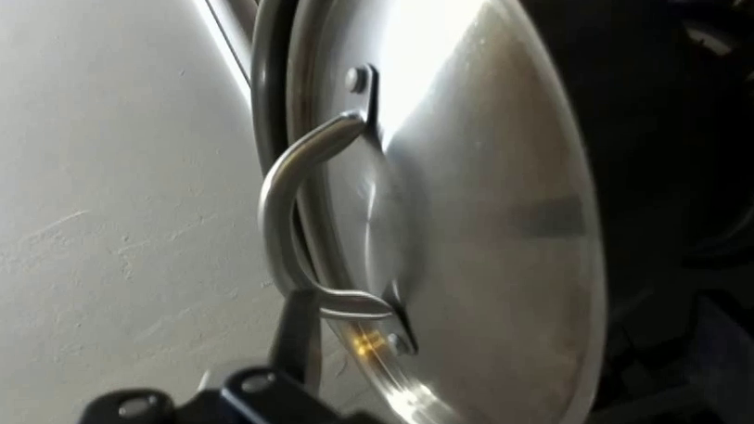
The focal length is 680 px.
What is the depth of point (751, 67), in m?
0.23
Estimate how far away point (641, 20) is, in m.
0.22
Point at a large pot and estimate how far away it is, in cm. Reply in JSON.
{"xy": [484, 81], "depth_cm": 20.5}
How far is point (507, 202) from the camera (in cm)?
21.4
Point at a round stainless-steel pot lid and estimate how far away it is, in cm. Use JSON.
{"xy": [447, 208], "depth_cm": 23.8}
